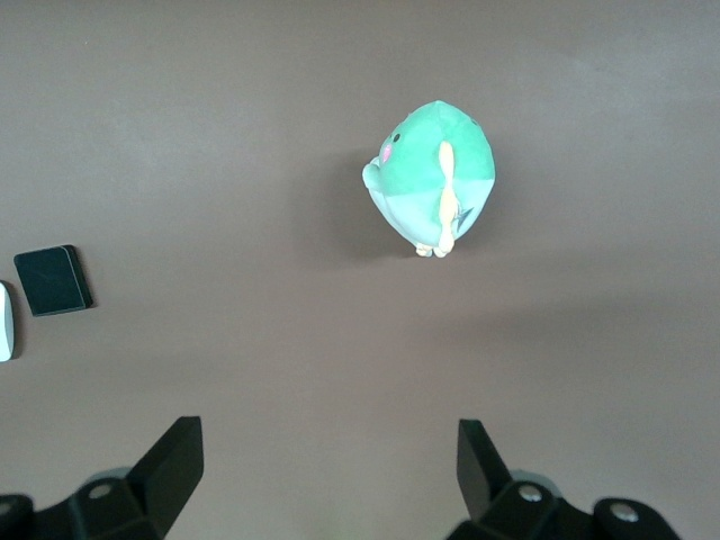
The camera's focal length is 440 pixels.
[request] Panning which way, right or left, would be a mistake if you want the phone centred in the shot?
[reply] Right.
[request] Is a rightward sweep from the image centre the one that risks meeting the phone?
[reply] No.
